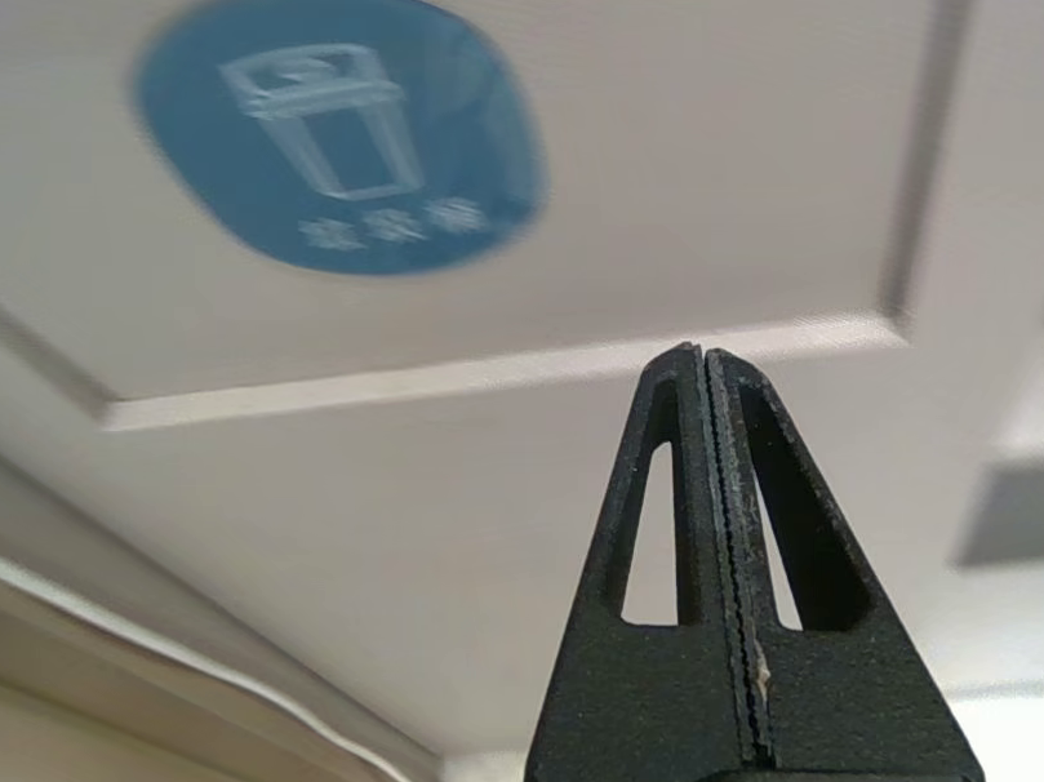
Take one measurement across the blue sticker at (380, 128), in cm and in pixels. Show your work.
True span ≈ 9.7 cm
Edges: (146, 128), (533, 128)
Span in the image = 533 - 146 = 387 px
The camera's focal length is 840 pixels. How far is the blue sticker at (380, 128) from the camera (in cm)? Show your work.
Depth = focal length × true span / span in the image = 840 × 9.7 / 387 = 21.1 cm
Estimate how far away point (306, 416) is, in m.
0.31
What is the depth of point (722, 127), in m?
0.22
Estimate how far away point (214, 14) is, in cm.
18.6
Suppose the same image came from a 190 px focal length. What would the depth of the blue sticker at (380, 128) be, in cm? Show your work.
Depth = focal length × true span / span in the image = 190 × 9.7 / 387 = 4.8 cm
